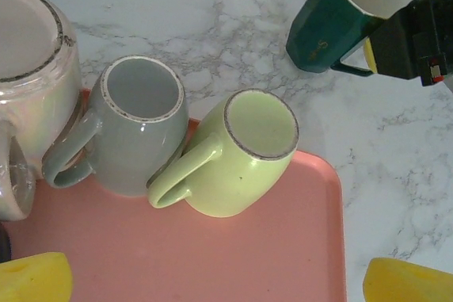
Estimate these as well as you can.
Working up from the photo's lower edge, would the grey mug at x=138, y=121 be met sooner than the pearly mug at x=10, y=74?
yes
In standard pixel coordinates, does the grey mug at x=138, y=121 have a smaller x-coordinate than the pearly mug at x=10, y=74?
no
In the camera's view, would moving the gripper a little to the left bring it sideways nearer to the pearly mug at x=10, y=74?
yes
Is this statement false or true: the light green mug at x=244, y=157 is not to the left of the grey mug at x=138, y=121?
true
